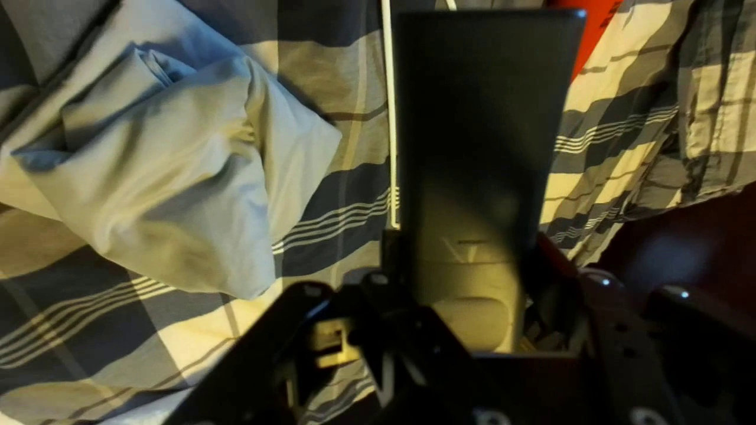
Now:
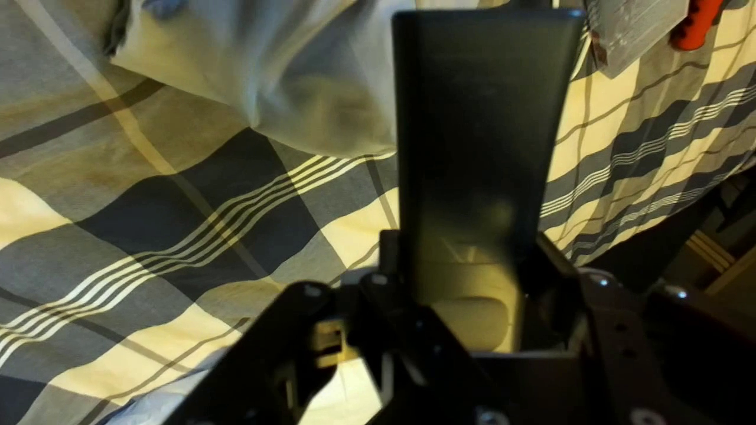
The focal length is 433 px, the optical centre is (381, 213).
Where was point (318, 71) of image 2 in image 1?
[172, 221]
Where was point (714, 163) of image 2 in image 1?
hidden
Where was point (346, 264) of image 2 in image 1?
[179, 366]
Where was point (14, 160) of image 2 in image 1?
out of view
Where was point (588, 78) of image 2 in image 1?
hidden
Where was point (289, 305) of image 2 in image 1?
on the gripper
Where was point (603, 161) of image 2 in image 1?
hidden
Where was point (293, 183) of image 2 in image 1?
[135, 289]
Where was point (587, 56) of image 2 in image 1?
hidden
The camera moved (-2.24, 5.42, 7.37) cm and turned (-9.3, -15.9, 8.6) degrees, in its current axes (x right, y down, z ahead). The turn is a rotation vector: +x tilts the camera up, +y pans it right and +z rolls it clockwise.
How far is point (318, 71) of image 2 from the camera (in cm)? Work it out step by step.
In image 1: (172, 221)
Lens distortion: small
Corrected for the turn = (172, 221) rotated by (9.3, 15.9, -8.6) degrees = (303, 173)
Parallax in y = 173 − 71 = 102 px
Pixels from centre = 173 − 213 = -40 px
Depth = (focal length × move down − pixels from centre × move ahead) / parallax = (433 × 5.42 − (-40) × 7.37) / 102 = (2346.86 − (-294.8)) / 102 = 2641.66 / 102 = 25.9 cm
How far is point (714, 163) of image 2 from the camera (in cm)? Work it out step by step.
In image 1: hidden, so can't triangulate
Depth by eye ≈ 96.0 cm
